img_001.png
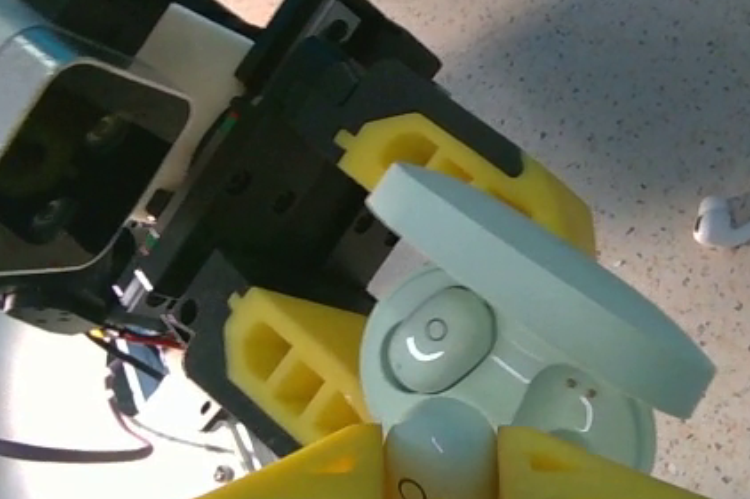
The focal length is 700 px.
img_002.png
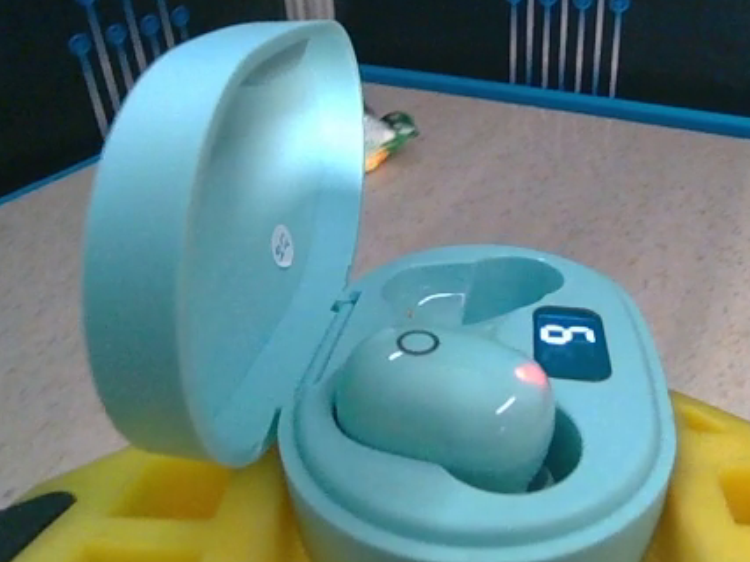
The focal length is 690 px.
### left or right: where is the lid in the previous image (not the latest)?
right

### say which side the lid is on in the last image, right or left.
left

